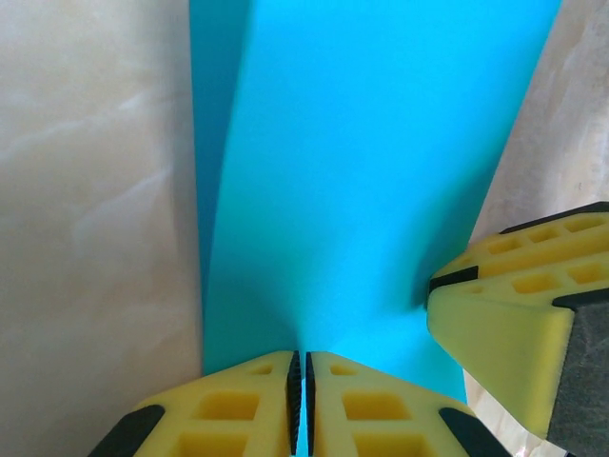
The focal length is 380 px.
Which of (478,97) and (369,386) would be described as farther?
(478,97)

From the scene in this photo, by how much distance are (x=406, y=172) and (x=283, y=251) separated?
0.041 meters

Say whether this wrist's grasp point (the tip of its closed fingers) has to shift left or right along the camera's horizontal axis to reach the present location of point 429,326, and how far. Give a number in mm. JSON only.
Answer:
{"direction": "right", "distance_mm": 41}

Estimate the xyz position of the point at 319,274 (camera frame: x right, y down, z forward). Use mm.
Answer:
(5, 10, 90)

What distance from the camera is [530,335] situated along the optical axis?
8.7 centimetres

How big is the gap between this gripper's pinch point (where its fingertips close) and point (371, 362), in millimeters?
29

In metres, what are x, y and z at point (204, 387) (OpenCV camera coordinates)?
(-0.018, 0.029, 0.070)

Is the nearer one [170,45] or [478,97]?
[170,45]

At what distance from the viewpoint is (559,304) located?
3.32 inches

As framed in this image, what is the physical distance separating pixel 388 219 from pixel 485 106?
0.146 ft

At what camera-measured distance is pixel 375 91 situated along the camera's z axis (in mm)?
83

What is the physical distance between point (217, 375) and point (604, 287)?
90 millimetres

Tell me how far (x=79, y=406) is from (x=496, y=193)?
147 mm

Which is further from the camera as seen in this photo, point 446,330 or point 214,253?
point 446,330

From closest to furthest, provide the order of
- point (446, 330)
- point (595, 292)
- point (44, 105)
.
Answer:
point (44, 105) → point (595, 292) → point (446, 330)

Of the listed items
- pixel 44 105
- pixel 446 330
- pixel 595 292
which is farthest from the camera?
pixel 446 330

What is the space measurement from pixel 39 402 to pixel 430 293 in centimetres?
10.1

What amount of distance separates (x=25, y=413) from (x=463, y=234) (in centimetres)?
12.3

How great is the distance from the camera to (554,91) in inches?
6.35

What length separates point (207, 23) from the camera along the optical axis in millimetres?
65

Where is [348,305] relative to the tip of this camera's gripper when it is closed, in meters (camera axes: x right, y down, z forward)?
(0.013, -0.015, 0.006)

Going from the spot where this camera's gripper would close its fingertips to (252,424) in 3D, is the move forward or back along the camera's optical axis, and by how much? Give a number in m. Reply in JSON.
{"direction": "back", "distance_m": 0.035}

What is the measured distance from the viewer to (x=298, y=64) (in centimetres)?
7.0

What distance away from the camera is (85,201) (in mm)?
61

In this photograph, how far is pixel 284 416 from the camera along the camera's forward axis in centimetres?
6.4

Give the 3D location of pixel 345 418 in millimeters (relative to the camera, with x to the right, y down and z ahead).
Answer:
(8, 30, 61)

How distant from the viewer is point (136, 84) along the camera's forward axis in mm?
62
